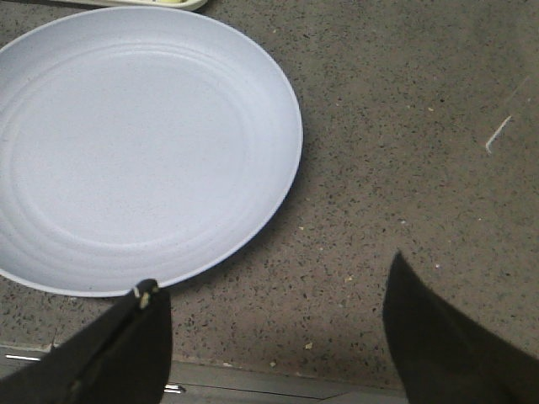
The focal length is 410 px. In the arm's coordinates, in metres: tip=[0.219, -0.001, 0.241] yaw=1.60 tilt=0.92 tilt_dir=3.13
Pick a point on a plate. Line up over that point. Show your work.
Plate: at (150, 122)
Going straight down, the gripper lands at: (265, 377)
Error right in the image ~ -0.082 m
Error up in the image ~ 0.171 m
Image right, in the arm's axes = (cos(yaw), sin(yaw)) = (cos(1.60), sin(1.60)) = (-0.029, 1.000)
Image up, in the arm's axes = (-sin(yaw), cos(yaw)) = (-1.000, -0.029)
Move = error right * image right + error up * image up = -0.082 * (-0.029, 1.000) + 0.171 * (-1.000, -0.029) = (-0.169, -0.087) m
Target = tip + move = (0.219, -0.001) + (-0.169, -0.087) = (0.050, -0.088) m
Distance to move = sqrt((-0.169)**2 + (-0.087)**2) = 0.190 m
Lined up before the move (within 0.02 m)? 0.190 >= 0.02, so no
